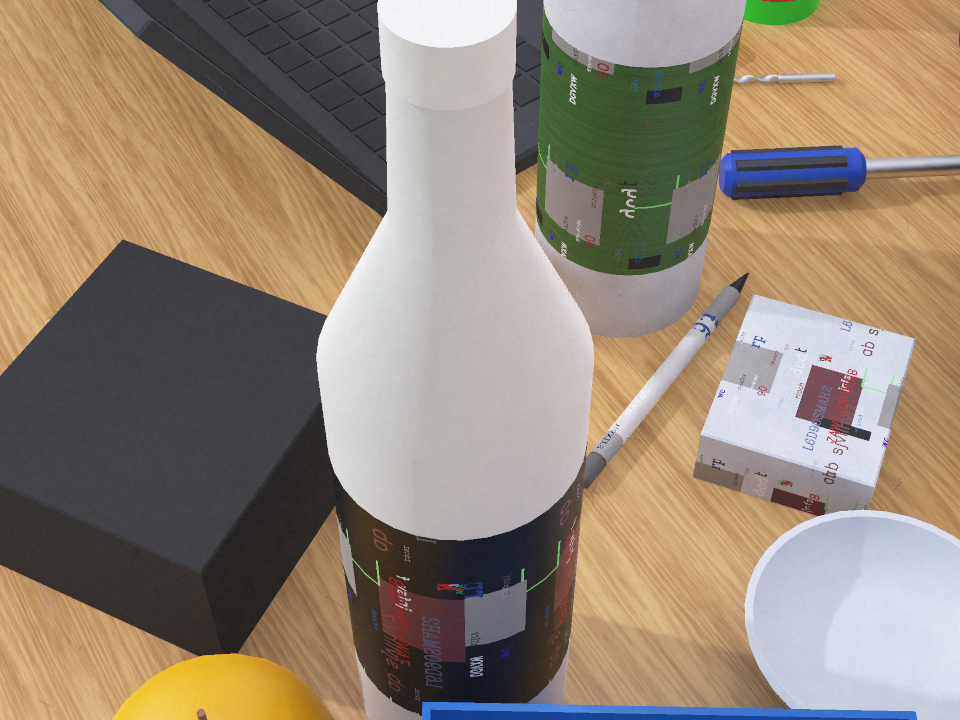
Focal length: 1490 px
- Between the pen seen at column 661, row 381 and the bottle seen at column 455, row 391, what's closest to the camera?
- The bottle
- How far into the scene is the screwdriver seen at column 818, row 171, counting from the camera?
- 69.8 cm
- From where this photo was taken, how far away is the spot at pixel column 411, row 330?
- 36.9 cm
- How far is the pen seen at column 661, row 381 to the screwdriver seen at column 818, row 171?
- 14.4 cm
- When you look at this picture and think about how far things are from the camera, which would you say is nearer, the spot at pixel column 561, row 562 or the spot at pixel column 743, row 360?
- The spot at pixel column 561, row 562
